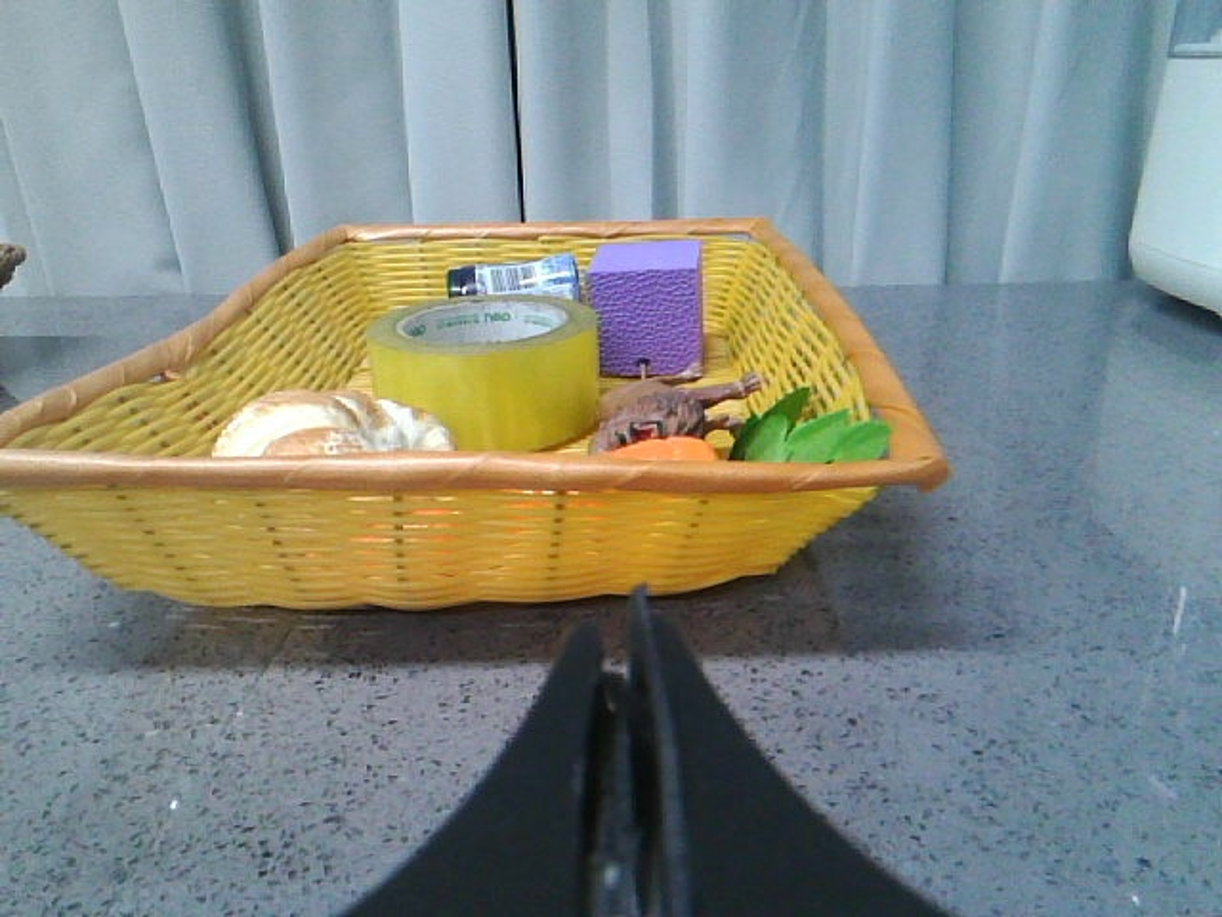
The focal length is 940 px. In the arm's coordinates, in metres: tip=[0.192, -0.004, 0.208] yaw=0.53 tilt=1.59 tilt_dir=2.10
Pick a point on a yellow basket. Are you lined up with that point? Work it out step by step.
Yellow basket: at (461, 526)
Going straight down, the gripper lands: below the picture
Offset right in the picture ≈ -0.047 m
Offset up in the picture ≈ 0.145 m
Picture right, in the arm's axes = (cos(yaw), sin(yaw)) = (cos(0.53), sin(0.53)) = (0.863, 0.506)
Picture up, in the arm's axes = (-sin(yaw), cos(yaw)) = (-0.506, 0.863)
Move = offset right · picture right + offset up · picture up = -0.047 · (0.863, 0.506) + 0.145 · (-0.506, 0.863) = (-0.114, 0.101) m
New position = tip + move = (0.192, -0.004) + (-0.114, 0.101) = (0.078, 0.097) m
Distance to move = √((-0.114)² + 0.101²) = 0.152 m
Lined up (within 0.02 m)? 0.152 ≥ 0.02, so no
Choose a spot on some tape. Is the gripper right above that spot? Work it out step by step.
Tape: at (482, 369)
Going straight down, the gripper lands: below the picture
Offset right in the picture ≈ -0.061 m
Offset up in the picture ≈ 0.292 m
Picture right, in the arm's axes = (cos(yaw), sin(yaw)) = (cos(0.53), sin(0.53)) = (0.863, 0.506)
Picture up, in the arm's axes = (-sin(yaw), cos(yaw)) = (-0.506, 0.863)
Move = offset right · picture right + offset up · picture up = -0.061 · (0.863, 0.506) + 0.292 · (-0.506, 0.863) = (-0.200, 0.221) m
New position = tip + move = (0.192, -0.004) + (-0.200, 0.221) = (-0.008, 0.217) m
Distance to move = √((-0.200)² + 0.221²) = 0.298 m
Lined up (within 0.02 m)? 0.298 ≥ 0.02, so no
